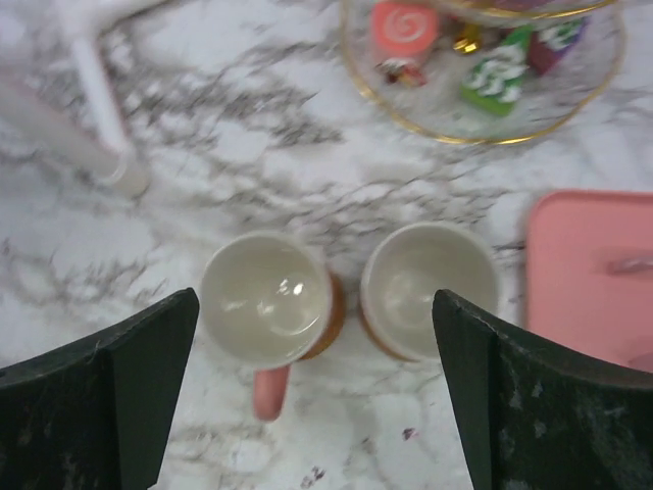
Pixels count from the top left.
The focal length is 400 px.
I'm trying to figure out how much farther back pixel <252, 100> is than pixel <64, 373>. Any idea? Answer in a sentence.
The distance from the camera to pixel <252, 100> minus the distance to pixel <64, 373> comes out to 12.2 inches.
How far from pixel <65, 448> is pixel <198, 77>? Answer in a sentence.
The vector from pixel <198, 77> to pixel <65, 448> has a length of 15.4 inches.
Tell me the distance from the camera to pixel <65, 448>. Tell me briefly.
The camera is separated from pixel <65, 448> by 3.0 inches.
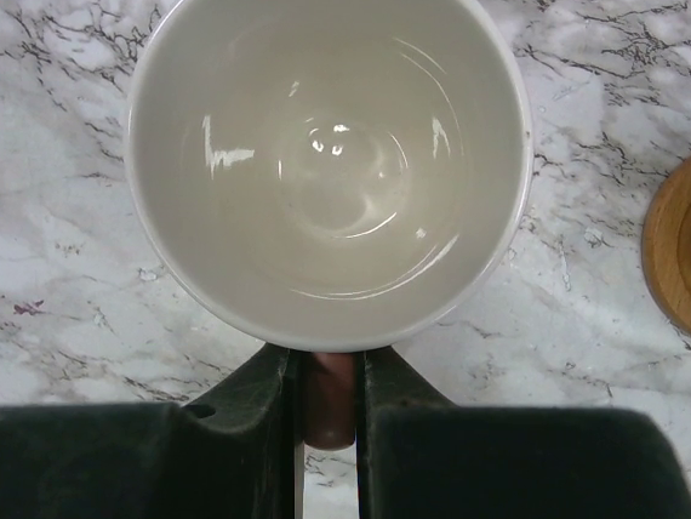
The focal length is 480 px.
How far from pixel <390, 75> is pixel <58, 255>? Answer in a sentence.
The vector from pixel <58, 255> to pixel <390, 75> has a length of 6.8 inches.
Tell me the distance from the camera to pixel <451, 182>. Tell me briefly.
The camera is separated from pixel <451, 182> by 4.9 inches.
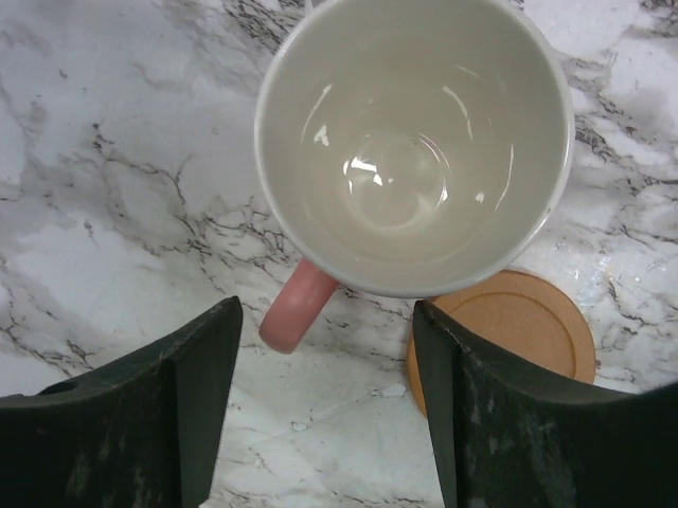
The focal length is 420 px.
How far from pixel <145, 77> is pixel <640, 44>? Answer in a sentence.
The vector from pixel <640, 44> to pixel <145, 77> has a length of 9.6 inches.
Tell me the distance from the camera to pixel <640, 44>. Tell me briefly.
The camera is separated from pixel <640, 44> by 7.6 inches.
